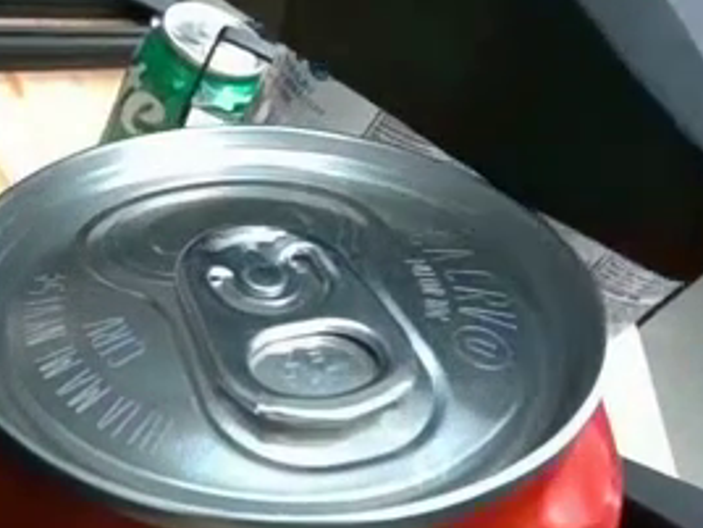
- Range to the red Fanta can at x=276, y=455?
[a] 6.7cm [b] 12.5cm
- a
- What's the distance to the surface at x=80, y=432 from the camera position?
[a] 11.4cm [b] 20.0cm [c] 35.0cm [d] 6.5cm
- d
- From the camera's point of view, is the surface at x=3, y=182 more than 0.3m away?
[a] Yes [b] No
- a
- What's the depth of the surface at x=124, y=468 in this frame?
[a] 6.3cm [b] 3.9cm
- a
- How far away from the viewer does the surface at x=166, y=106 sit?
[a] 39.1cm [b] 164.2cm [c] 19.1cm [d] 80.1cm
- a
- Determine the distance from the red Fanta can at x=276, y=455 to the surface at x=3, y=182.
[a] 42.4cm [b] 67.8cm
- a
